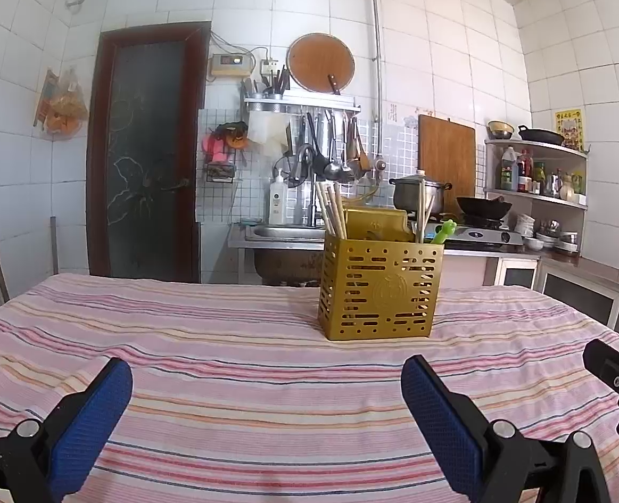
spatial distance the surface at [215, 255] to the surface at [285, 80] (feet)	3.3
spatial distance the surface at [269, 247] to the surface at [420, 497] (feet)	3.3
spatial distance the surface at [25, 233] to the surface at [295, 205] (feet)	4.6
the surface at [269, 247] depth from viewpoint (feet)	3.7
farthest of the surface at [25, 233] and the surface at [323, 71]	surface at [323, 71]
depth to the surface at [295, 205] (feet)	5.4
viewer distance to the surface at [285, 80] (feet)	5.1
